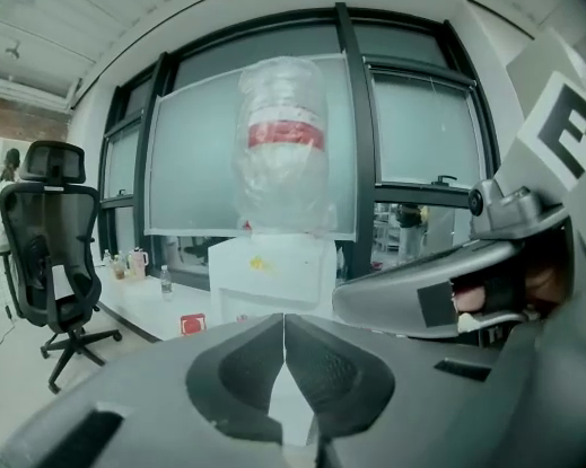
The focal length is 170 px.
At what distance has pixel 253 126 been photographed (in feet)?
1.196

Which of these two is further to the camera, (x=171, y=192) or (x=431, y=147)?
(x=171, y=192)

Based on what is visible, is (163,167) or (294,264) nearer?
(294,264)

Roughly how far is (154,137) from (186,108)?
0.402 metres

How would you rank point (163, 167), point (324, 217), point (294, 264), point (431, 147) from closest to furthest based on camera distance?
1. point (294, 264)
2. point (324, 217)
3. point (431, 147)
4. point (163, 167)

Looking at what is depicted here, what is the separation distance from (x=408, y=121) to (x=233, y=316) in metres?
1.287

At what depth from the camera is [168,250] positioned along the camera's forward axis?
4.212 feet

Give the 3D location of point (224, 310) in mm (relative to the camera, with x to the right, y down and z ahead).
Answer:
(-178, 201, 402)

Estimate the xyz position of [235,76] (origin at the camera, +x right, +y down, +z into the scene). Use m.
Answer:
(-0.405, -1.158, 0.929)

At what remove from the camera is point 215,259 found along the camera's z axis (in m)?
0.384

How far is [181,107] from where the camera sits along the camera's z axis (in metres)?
1.028

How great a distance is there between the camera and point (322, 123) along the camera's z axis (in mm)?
402

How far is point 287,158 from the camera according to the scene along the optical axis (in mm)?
365

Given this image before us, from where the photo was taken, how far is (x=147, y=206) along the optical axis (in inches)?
45.20

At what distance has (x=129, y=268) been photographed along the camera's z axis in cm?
109.1

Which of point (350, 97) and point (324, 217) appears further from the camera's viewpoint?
point (350, 97)

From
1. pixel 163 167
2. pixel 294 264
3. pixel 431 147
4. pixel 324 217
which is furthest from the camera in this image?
pixel 163 167

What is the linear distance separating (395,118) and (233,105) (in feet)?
3.436

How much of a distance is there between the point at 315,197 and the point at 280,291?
0.233m

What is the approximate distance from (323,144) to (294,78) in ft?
0.630

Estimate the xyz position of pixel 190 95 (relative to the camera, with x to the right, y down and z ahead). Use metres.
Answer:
(-0.815, -1.127, 1.003)

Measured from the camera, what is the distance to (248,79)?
0.349 metres

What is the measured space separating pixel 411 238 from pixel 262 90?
116.9 centimetres
